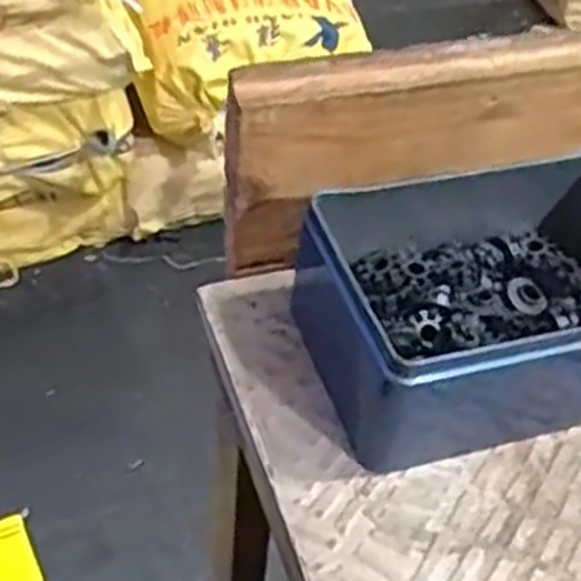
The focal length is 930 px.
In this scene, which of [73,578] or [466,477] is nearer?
[466,477]

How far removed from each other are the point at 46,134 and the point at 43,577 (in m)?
0.60

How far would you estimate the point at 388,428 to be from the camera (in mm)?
357

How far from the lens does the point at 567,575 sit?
1.091ft

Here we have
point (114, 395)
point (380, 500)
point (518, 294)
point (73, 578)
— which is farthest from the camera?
point (114, 395)

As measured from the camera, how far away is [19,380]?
4.278 ft

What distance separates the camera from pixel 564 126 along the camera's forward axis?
0.43 meters

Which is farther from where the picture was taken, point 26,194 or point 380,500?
point 26,194

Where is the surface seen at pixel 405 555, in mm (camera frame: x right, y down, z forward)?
(40, 93, 332)

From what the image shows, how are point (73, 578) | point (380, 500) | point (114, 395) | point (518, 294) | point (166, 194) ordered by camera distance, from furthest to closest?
1. point (166, 194)
2. point (114, 395)
3. point (73, 578)
4. point (518, 294)
5. point (380, 500)

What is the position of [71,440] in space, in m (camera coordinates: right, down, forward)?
(-0.292, 0.199, 1.258)

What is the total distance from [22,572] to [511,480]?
2.962 feet

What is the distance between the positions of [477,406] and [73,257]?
47.39 inches

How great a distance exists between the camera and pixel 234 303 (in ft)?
1.34

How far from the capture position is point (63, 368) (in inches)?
51.86

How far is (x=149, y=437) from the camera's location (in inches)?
49.68

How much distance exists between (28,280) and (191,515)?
1.664ft

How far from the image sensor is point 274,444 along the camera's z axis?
0.36m

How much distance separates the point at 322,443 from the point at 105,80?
1020 millimetres

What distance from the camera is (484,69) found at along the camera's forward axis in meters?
0.39

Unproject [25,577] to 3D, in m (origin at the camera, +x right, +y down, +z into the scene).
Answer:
(-0.312, 0.338, 1.120)

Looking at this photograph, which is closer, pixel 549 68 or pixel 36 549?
pixel 549 68

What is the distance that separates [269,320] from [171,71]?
1054 mm
